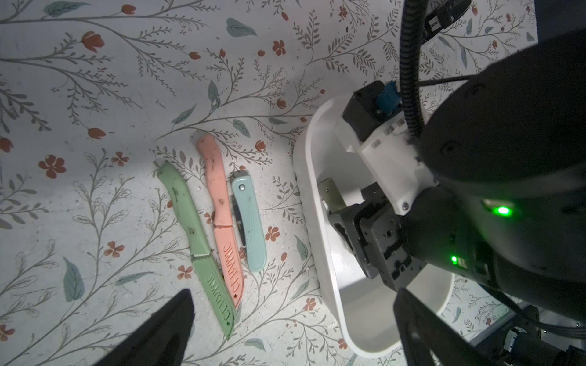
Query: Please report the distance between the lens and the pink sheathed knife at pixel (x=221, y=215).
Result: 21 centimeters
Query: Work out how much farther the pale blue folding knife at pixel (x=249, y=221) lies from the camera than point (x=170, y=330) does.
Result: 14 centimeters
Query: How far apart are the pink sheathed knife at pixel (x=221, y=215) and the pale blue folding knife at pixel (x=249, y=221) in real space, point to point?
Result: 3 centimeters
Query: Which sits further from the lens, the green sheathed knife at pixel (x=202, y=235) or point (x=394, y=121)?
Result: The green sheathed knife at pixel (x=202, y=235)
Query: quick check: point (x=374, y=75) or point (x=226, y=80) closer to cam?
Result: Point (x=226, y=80)
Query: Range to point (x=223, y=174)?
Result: 21 centimeters
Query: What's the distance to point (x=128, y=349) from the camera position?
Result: 6 centimeters
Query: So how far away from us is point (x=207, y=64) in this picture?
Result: 21 centimeters
